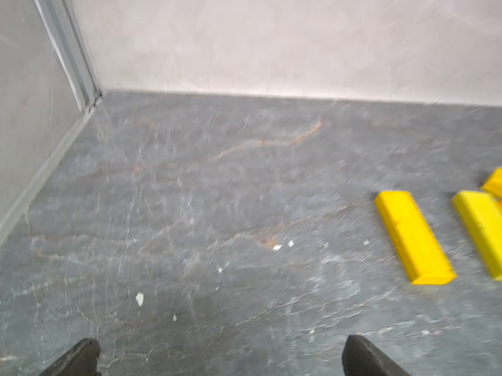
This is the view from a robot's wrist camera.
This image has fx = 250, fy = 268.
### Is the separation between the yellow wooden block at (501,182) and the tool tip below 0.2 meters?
no

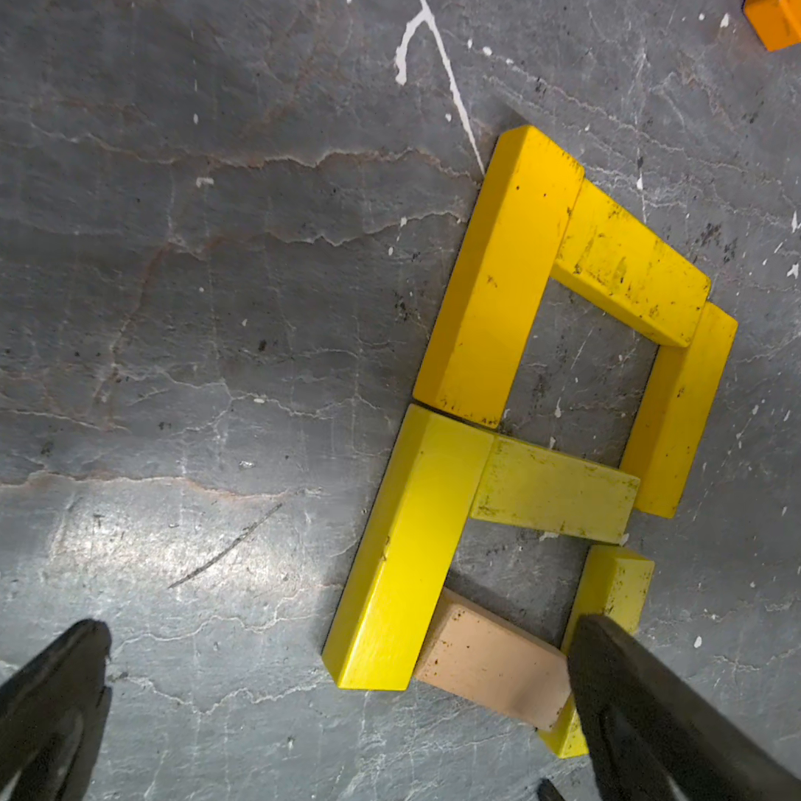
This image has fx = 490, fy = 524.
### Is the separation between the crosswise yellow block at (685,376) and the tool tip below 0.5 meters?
yes

